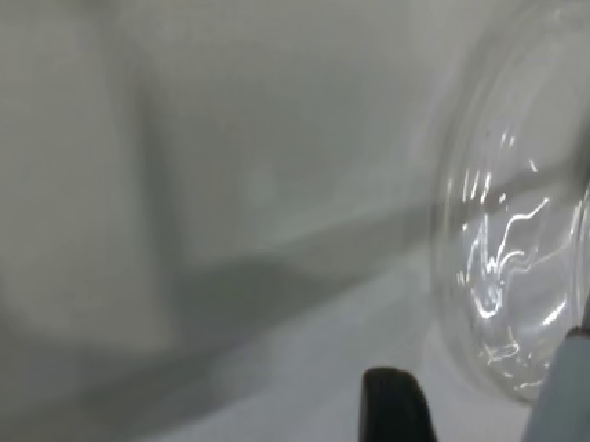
Estimate how far from the lens the point at <316, 68> is. Report lengths in metres. Tell me briefly. -> 0.137 m or so.
Quick check: how far is the point at <335, 121> from the point at <244, 179> (metres)? Tell me briefly. -> roughly 0.022 m
Could you estimate how far the point at <444, 35> is from the camera (metres)? Tell me briefly. -> Around 0.159 m.
Depth comparison between the point at <244, 179> and the point at <492, 303>: which is farther? Tell me briefly. -> The point at <492, 303> is the farther one.
Need depth of the point at <86, 221> from the camera. Report lengths in metres. Tell me briefly. -> Around 0.112 m.
